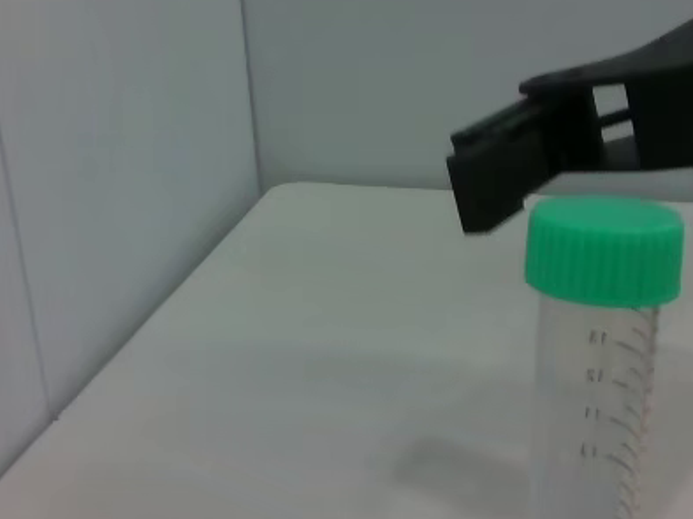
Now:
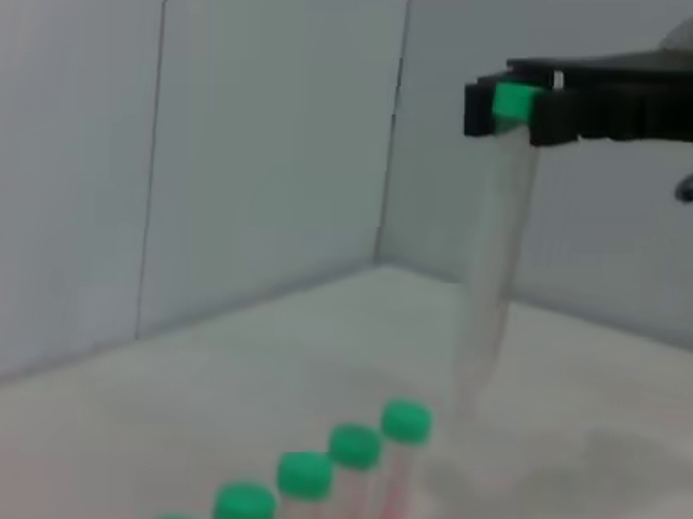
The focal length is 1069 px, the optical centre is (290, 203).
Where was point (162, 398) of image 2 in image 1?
[134, 512]
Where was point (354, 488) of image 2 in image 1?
out of view
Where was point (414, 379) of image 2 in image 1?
[407, 352]
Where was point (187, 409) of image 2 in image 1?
[175, 518]
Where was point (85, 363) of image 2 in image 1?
[1, 488]
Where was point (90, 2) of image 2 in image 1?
out of view
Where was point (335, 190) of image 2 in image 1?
[207, 123]
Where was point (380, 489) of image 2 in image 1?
out of view
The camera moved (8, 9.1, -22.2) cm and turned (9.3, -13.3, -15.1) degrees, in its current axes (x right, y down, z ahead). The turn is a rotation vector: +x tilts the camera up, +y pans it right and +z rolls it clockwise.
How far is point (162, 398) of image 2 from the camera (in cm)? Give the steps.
In image 1: (134, 512)
Lens distortion: small
Corrected for the turn = (134, 512) rotated by (-9.3, 13.3, 15.1) degrees = (277, 681)
Disparity in y = 681 - 398 = 283 px
Pixels from centre = 681 - 203 = 478 px
Depth = (focal length × move down - pixels from centre × move ahead) / disparity = (1069 × 9.1 - 478 × (-22.2)) / 283 = (9727.9 - (-10611.6)) / 283 = 20339.5 / 283 = 71.9 cm
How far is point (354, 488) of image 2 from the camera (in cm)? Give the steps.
In image 1: out of view, so can't triangulate
Depth ≈ 42.8 cm
